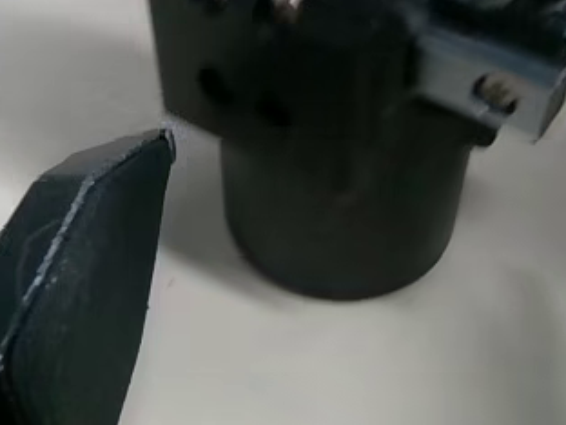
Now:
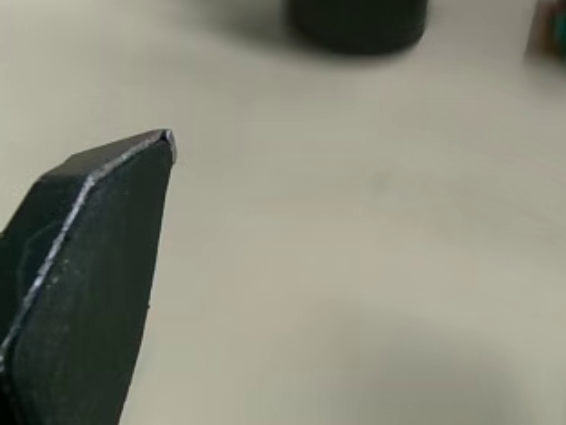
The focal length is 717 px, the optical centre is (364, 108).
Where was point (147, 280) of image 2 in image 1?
on the gripper
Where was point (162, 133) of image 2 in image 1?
on the gripper
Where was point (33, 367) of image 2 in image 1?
on the gripper
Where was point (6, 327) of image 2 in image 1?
on the gripper
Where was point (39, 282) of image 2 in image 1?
on the gripper
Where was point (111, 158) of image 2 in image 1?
on the gripper
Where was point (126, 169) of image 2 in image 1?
on the gripper
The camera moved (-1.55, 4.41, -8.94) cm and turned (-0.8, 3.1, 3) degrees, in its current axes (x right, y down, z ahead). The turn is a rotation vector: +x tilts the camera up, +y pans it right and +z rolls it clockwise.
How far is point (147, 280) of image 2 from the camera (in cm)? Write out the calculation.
Same point in image 1: it moves with the camera, so can't triangulate
Depth by eye ≈ 9.1 cm
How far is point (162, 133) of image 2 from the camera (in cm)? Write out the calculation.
Same point in image 1: it moves with the camera, so can't triangulate
Depth by eye ≈ 9.7 cm
